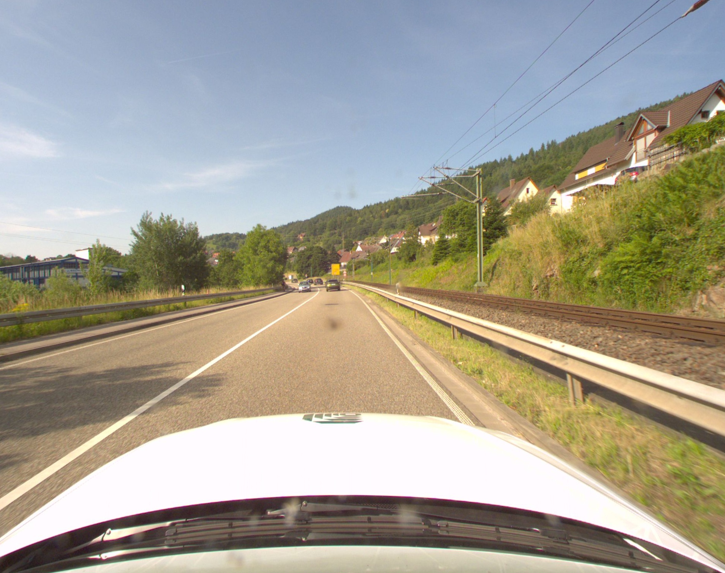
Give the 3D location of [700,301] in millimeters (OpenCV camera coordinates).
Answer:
(8577, 352, 10177)

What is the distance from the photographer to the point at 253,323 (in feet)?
40.0

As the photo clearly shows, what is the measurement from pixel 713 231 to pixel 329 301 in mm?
17729

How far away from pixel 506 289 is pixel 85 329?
19.3 meters

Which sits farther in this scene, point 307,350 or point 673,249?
point 673,249

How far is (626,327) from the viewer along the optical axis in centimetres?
668

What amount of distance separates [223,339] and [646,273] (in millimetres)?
12229

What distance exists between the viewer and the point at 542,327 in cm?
738

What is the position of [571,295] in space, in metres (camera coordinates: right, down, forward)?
(7.79, 0.32, 14.52)

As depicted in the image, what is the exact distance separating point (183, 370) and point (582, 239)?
14849 millimetres

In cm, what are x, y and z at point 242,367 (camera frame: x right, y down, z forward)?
(-208, 136, 599)

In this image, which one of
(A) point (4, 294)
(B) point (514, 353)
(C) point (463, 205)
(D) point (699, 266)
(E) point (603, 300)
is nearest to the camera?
(B) point (514, 353)

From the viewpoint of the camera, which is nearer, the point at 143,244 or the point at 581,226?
the point at 581,226

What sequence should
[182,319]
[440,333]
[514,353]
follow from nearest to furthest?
[514,353] < [440,333] < [182,319]

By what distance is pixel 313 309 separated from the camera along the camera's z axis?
17.9 metres

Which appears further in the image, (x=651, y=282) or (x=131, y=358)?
(x=651, y=282)

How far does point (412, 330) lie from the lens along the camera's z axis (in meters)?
9.89

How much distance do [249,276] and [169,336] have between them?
127 feet

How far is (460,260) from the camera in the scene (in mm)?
39917

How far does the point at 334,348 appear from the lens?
767 centimetres

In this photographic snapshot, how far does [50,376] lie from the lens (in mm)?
5293

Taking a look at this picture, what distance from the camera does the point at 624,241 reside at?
12860 millimetres

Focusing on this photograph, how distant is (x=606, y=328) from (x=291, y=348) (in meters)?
5.78
